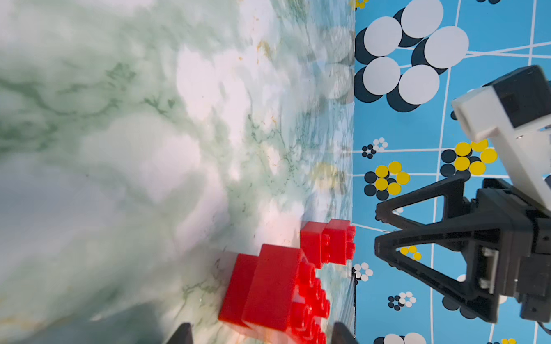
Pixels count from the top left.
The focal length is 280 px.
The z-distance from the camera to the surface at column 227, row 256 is 13.5cm.
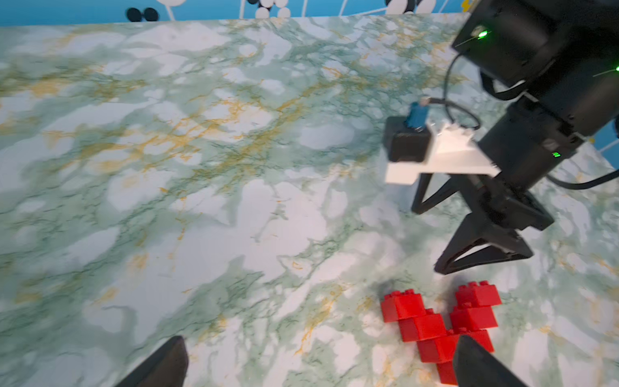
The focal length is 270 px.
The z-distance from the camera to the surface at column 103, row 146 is 29.7cm.
